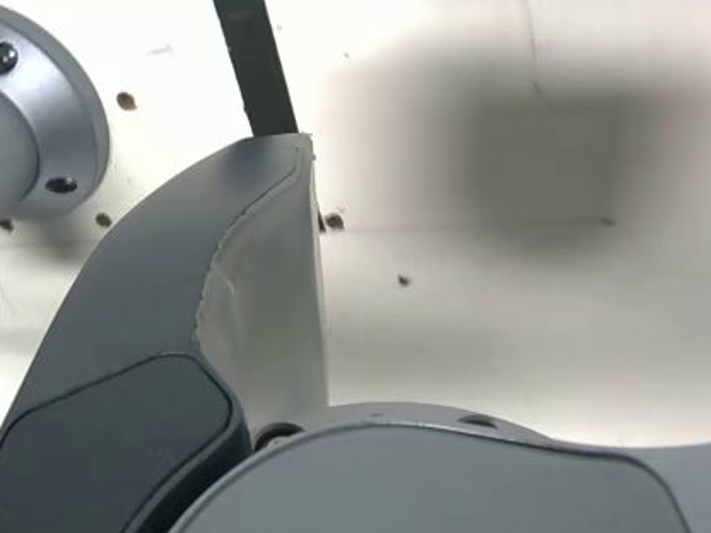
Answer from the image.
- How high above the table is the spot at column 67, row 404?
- 19.6 centimeters
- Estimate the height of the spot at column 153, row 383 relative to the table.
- 19.3 centimeters
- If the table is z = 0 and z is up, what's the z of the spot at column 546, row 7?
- 0.0 centimeters
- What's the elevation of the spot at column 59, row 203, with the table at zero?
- 1.6 centimeters
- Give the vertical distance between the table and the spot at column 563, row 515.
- 20.4 centimeters
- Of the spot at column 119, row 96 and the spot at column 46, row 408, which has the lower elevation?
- the spot at column 119, row 96
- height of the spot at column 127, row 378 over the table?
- 19.2 centimeters
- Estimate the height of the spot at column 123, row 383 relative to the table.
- 19.3 centimeters
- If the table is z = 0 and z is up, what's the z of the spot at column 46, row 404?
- 19.7 centimeters
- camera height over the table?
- 23.7 centimeters
